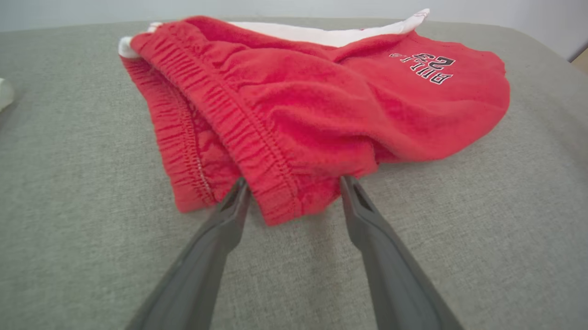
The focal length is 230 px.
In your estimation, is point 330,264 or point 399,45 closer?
point 330,264

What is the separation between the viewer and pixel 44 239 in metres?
0.10

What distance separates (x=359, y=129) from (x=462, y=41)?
1.060ft

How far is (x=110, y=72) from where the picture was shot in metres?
0.16

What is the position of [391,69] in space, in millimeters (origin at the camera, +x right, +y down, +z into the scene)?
(78, -71, 176)

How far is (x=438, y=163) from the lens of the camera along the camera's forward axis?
0.15m

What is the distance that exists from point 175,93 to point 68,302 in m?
0.10

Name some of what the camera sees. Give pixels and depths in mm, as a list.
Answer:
- waistband (239, 119): 91 mm

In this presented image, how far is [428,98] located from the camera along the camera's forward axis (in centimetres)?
15.7

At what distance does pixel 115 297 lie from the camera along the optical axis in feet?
0.29

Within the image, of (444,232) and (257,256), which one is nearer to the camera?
(257,256)

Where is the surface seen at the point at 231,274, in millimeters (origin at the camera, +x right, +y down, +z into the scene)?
(-27, 52, 99)

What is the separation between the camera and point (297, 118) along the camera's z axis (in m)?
0.09

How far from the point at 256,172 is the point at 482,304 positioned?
134 millimetres

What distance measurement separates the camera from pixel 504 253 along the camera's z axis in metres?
0.12

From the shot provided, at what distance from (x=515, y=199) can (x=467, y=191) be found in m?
0.04

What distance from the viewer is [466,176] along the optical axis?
0.15 m

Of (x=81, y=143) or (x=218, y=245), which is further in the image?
(x=81, y=143)
